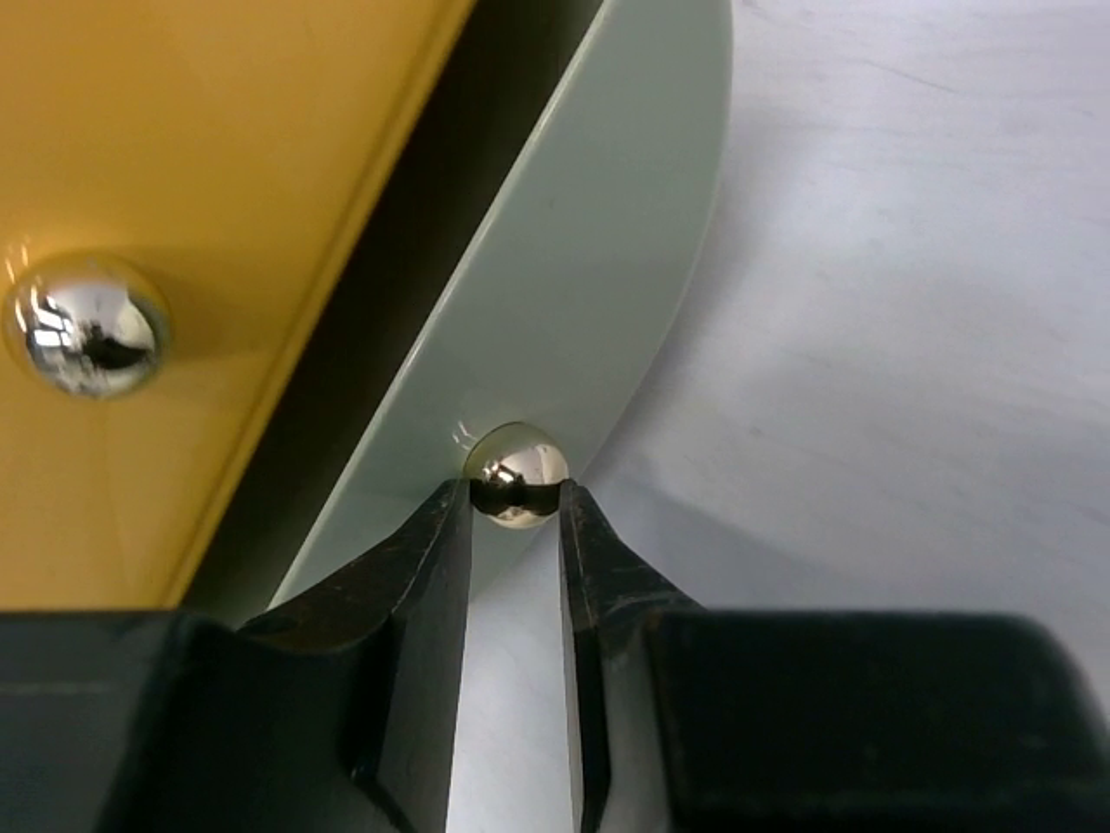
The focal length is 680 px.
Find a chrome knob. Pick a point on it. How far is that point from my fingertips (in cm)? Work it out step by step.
Where the fingertips would meet: at (517, 500), depth ≈ 14.9 cm
Chrome knob: at (87, 325), depth ≈ 9.2 cm
Ahead = object depth - fingertip depth = 9.2 - 14.9 = -5.7 cm
Right of the fingertips ≈ -5.7 cm
Down from the fingertips ≈ -3.0 cm
Distance = sqrt(ahead^2 + right^2 + down^2) = sqrt((-5.7)^2 + (-5.7)^2 + (-3.0)^2) = 8.6 cm
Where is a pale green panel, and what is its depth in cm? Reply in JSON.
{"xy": [590, 261], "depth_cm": 13.7}
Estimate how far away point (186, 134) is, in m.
0.092
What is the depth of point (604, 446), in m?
0.204
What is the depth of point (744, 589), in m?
0.173
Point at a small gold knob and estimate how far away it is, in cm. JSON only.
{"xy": [517, 469], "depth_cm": 14.4}
